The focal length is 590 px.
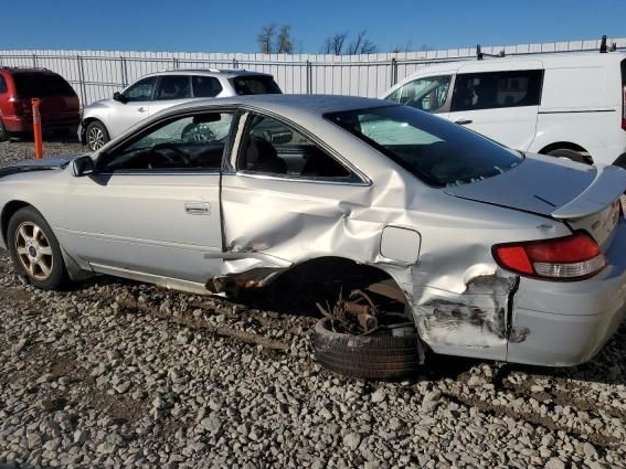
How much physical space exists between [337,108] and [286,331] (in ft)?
4.82

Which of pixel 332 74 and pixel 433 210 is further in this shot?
pixel 332 74

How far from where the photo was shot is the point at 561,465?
2506 mm

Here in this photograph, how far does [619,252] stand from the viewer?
2.95 meters

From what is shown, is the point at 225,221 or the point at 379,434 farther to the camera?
the point at 225,221

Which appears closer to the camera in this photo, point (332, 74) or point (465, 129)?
point (465, 129)

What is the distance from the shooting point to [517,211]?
2.71 m

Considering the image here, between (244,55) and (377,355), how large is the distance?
1718 centimetres

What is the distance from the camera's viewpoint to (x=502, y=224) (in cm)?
266

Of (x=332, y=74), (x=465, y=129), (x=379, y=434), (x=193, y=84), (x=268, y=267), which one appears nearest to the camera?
(x=379, y=434)

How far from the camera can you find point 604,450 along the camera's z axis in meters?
2.61

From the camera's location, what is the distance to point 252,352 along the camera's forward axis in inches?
142

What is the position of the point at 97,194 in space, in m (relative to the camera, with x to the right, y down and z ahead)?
(-1.49, -0.28, 4.08)

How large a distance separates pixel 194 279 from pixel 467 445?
193 centimetres

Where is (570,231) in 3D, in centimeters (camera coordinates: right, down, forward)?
(115, -1, 262)

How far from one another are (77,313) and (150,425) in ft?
5.46

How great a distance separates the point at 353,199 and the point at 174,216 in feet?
4.16

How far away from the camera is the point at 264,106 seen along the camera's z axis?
3.54 metres

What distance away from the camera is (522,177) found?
323cm

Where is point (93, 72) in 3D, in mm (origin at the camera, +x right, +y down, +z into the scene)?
(-8028, -5930, 21500)

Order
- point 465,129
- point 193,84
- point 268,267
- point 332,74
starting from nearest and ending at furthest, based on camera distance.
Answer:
1. point 268,267
2. point 465,129
3. point 193,84
4. point 332,74

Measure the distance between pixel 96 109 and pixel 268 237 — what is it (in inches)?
402

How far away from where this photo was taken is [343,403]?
9.96ft
